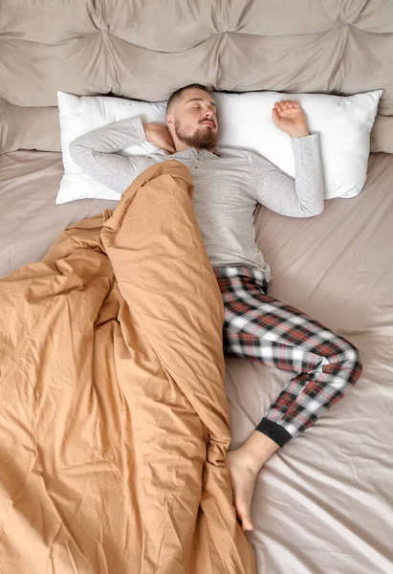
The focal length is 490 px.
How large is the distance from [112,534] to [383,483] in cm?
57

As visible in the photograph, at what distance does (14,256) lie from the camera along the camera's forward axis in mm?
1551

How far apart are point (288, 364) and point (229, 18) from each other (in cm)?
111

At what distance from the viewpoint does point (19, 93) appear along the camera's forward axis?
5.73ft

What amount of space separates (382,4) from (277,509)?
146cm

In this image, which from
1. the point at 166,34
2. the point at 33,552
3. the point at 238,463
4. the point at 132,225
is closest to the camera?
the point at 33,552

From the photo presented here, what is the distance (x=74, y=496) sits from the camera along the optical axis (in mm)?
940

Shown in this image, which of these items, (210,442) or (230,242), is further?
(230,242)

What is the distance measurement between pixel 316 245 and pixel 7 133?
47.2 inches

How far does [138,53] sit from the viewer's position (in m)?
1.66

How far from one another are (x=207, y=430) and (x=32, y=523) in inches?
15.4

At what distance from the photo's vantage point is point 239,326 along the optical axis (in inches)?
50.0

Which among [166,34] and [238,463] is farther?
[166,34]

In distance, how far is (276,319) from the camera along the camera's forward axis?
4.15 feet

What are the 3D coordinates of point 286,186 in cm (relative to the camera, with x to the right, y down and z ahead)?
(29, -32, 158)

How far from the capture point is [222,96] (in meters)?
1.69

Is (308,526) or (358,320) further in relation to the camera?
(358,320)

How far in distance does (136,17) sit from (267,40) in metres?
0.43

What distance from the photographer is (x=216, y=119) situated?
164cm

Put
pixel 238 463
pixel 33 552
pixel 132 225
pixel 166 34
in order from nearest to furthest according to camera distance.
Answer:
1. pixel 33 552
2. pixel 238 463
3. pixel 132 225
4. pixel 166 34

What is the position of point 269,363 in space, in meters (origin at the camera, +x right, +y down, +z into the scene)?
(0.18, 0.19, 1.24)

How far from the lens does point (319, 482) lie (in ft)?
3.42

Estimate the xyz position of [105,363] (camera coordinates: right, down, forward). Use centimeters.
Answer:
(-21, 17, 113)
